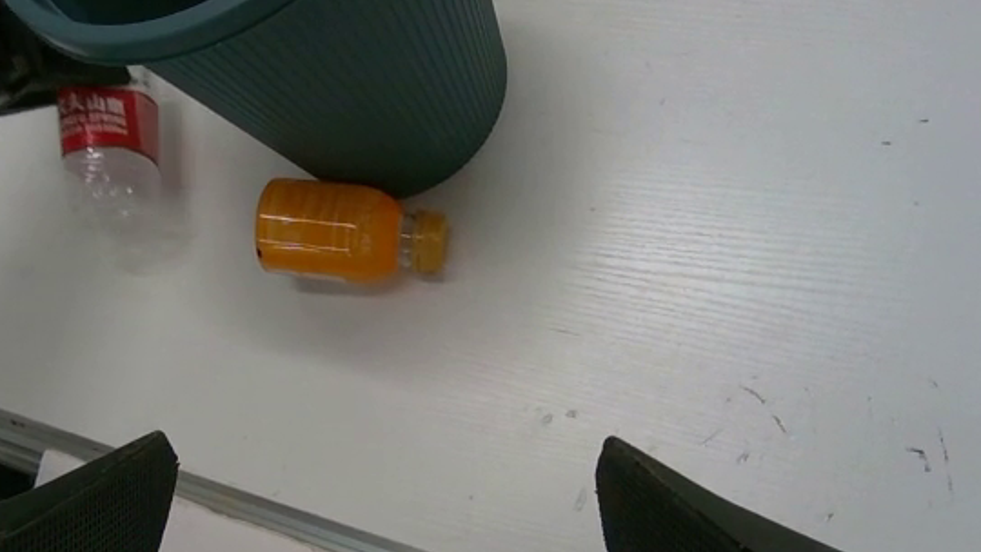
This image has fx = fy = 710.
Q: In terms of width, is the orange bottle smaller than 10 cm? True or false?
A: True.
Q: Does the orange bottle need moving right or left to be centred horizontally in the frame?
A: right
Q: To reach the dark teal round plastic bin at [353, 55] in this image, which way should the orange bottle go vertically?
A: up
